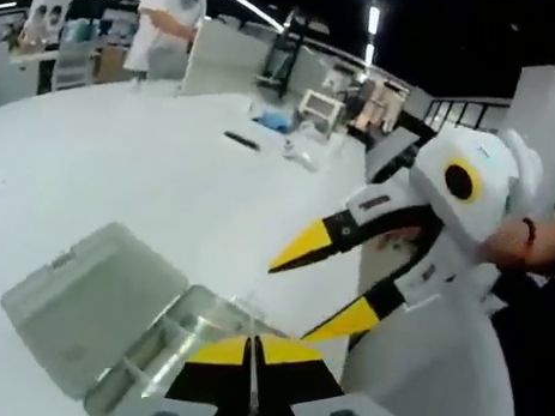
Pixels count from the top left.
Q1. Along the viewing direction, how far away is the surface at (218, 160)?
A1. The camera is 57.0 cm from the surface at (218, 160).

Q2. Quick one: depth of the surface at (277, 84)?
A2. I'd say 186.4 cm.

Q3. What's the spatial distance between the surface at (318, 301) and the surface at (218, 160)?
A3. It comes to 38.7 cm.

